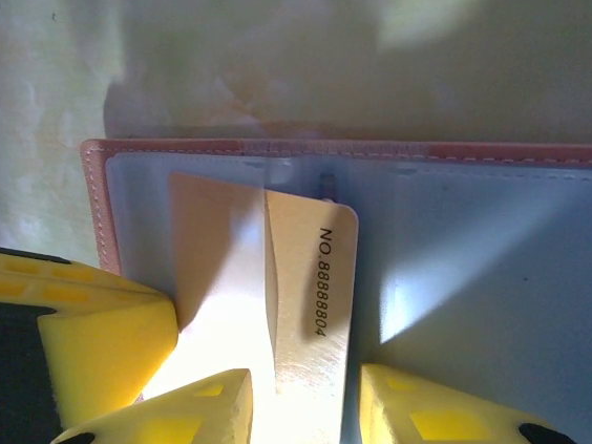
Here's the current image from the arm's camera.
Tell me which of the yellow block at (75, 325) and the point at (516, 431) is more distant from the lens. Reply in plain English.
I'd go with the yellow block at (75, 325).

What's farther from the viewpoint: the point at (572, 21) or the point at (0, 4)? Reply in plain English.
Looks like the point at (0, 4).

How far is the yellow block at (75, 325) located from the point at (516, 431)? Reply in plain English.
Estimated: 8.4 centimetres.

In this picture, how far from the camera is the point at (117, 355)? Reply in plain English.
Looks like 9.6 centimetres.

i need the depth for the point at (519, 129)
Reply in plain English.
Roughly 7.1 centimetres.

Guess how far the point at (526, 74) is from the lens. Reply in plain English.
I'd say 6.8 centimetres.

Estimate the camera's range to the point at (181, 217). Reply in plain English.
It's 11.3 centimetres away.

Please compute the straight-line distance between the point at (117, 355) and the point at (526, 74). Reply in plain English.
It comes to 10.3 centimetres.

